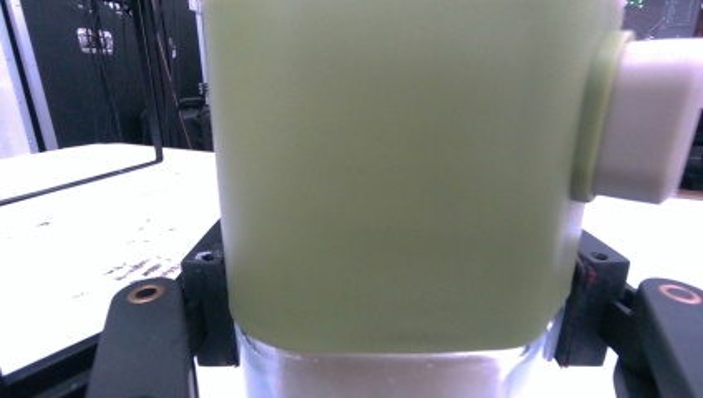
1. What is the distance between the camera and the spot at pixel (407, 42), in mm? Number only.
45
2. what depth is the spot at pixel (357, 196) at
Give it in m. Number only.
0.050
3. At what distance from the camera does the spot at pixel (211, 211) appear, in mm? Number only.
307
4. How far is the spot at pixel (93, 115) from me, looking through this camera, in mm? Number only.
1748
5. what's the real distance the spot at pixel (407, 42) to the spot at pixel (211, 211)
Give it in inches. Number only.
11.5
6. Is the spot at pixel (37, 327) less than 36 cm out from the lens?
Yes
